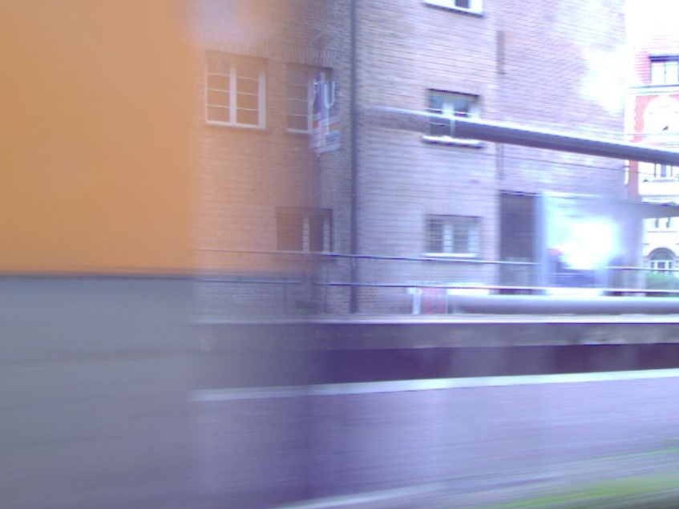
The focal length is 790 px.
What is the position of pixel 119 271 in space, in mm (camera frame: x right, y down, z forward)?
(-377, 31, 1459)

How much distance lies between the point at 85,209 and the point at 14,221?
0.35 ft

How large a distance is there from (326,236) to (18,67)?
67 centimetres

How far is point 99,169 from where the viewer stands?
1.40 m

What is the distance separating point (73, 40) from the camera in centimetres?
139

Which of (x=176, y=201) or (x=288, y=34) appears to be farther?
(x=288, y=34)

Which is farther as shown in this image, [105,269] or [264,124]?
[264,124]

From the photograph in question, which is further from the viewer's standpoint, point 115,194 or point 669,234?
point 669,234

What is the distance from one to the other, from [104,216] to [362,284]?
631mm

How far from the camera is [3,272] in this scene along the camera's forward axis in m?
1.53

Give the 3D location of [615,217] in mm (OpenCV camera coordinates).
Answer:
(10330, -1353, 28511)

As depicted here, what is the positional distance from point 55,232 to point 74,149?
0.14m

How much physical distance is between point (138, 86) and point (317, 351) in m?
0.63

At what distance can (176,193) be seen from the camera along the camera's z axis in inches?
57.4

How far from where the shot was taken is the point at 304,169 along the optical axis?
5.62ft

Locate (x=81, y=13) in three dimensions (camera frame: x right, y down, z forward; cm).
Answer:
(-41, -38, 139)

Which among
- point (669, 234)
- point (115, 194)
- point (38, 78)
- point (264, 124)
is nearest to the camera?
point (38, 78)

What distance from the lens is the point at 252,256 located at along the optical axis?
5.63 ft

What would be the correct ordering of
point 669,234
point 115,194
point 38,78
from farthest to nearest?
point 669,234, point 115,194, point 38,78

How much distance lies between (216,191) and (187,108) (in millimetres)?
216

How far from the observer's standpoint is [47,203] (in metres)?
1.38

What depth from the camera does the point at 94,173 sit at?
1.41 metres

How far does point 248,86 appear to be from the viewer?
5.44 ft
